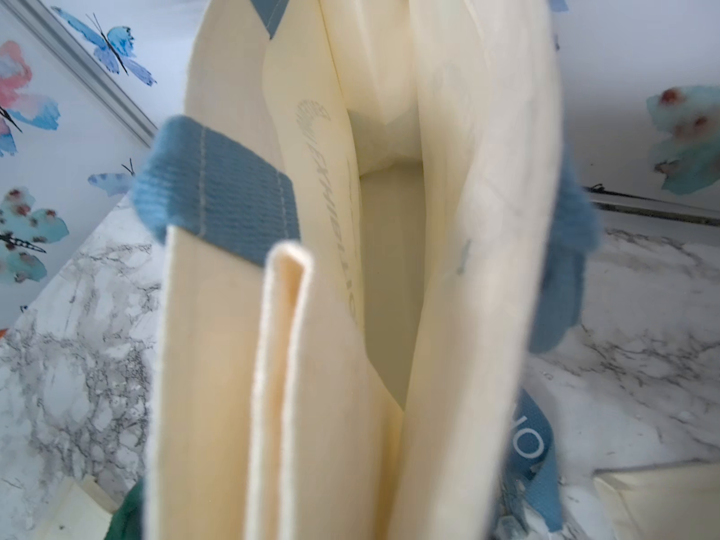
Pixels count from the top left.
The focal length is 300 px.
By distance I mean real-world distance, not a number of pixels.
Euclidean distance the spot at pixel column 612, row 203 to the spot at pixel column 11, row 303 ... 85 cm.
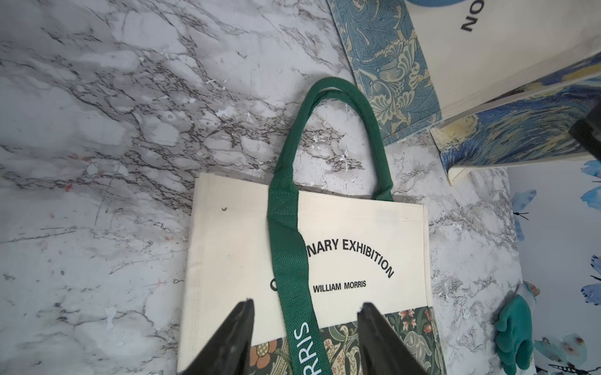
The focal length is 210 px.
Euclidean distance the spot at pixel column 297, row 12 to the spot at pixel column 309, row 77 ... 10 cm.
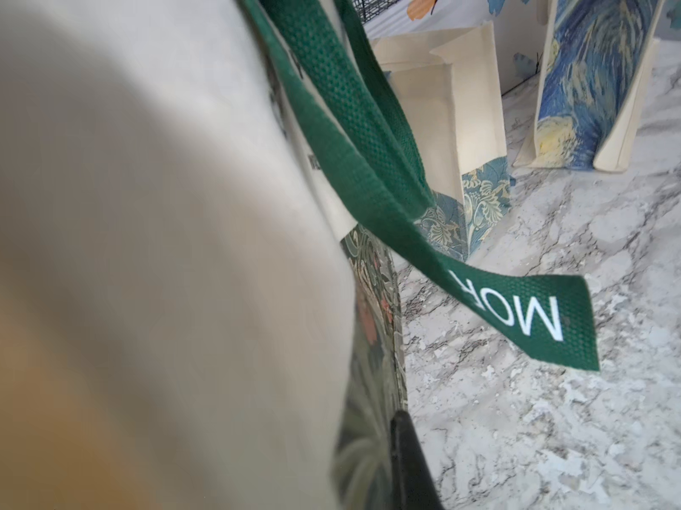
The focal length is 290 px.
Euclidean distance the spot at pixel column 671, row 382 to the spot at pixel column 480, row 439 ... 18 cm.
